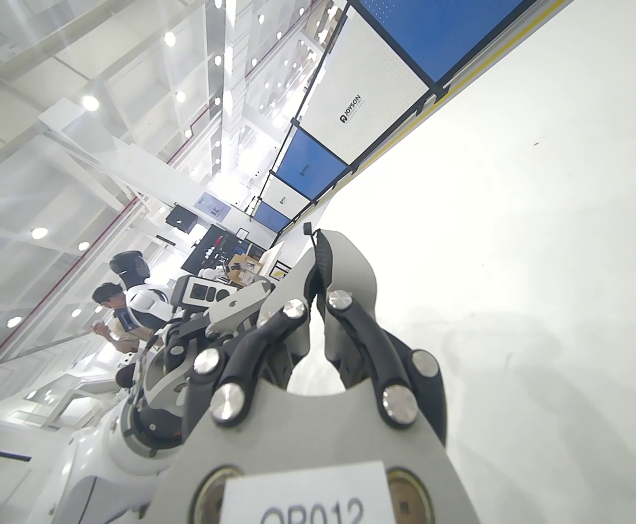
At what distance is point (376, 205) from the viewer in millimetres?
395

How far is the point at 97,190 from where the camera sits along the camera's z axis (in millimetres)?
4212

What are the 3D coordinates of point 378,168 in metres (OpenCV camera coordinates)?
(0.127, -0.180, 0.501)

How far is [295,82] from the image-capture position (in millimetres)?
5205

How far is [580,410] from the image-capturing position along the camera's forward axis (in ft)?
0.31

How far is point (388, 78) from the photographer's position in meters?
2.02

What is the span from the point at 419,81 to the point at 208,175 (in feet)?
17.31

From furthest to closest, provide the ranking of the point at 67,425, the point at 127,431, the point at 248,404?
the point at 67,425 → the point at 127,431 → the point at 248,404

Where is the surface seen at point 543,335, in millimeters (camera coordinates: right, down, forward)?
(118, 46, 119)

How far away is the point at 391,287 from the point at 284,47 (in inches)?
262.10

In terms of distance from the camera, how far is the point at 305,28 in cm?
491.3

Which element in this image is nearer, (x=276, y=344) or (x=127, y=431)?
(x=276, y=344)

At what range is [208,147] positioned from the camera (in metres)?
5.52

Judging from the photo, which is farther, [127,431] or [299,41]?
[299,41]

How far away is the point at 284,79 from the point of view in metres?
5.20

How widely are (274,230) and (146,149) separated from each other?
9.982 ft

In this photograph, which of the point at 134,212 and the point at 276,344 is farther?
the point at 134,212

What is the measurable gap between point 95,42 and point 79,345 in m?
5.61

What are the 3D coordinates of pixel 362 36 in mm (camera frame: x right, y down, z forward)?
(335, -1759, 1847)

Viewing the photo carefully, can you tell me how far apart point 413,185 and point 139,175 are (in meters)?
5.09

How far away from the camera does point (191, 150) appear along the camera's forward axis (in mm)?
5125

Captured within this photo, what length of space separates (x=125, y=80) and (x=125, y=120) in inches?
24.38

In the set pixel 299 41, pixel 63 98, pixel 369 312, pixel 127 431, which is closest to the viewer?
pixel 369 312
